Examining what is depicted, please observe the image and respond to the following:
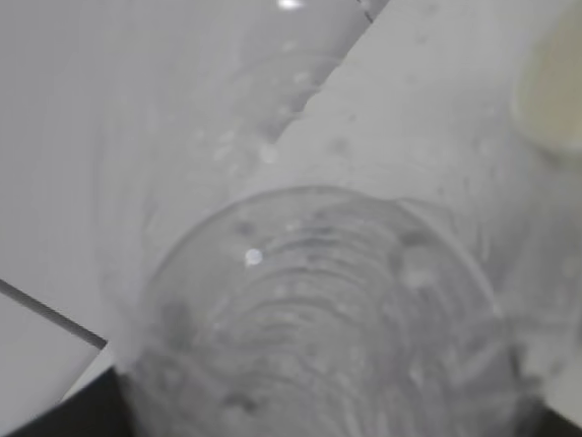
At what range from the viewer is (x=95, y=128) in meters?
0.384

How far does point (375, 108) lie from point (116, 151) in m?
0.208

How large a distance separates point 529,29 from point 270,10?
218 mm

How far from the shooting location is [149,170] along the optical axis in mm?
410

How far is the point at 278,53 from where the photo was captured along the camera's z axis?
0.455 meters

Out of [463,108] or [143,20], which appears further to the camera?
[143,20]

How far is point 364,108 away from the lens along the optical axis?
404 mm

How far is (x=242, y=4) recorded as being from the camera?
426 mm

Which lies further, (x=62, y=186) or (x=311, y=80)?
(x=311, y=80)

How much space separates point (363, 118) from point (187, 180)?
155 mm

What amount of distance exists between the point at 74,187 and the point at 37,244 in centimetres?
5.0

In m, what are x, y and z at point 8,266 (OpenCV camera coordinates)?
(-0.206, 0.035, 0.374)

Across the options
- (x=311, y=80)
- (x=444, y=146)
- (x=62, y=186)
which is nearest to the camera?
(x=444, y=146)

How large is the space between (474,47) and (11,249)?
37.1 centimetres

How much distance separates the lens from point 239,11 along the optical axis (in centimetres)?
42.6

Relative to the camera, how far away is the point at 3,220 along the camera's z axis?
365 millimetres

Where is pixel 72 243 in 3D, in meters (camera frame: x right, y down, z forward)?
(-0.169, 0.019, 0.394)

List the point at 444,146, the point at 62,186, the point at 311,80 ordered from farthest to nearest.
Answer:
1. the point at 311,80
2. the point at 62,186
3. the point at 444,146

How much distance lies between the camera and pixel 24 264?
380mm

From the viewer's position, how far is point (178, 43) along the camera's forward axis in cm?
40.3

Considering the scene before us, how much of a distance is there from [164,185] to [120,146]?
0.046 metres

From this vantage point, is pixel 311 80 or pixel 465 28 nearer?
pixel 465 28

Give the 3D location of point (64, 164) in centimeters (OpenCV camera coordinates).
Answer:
(-17.0, -4.1, 37.8)
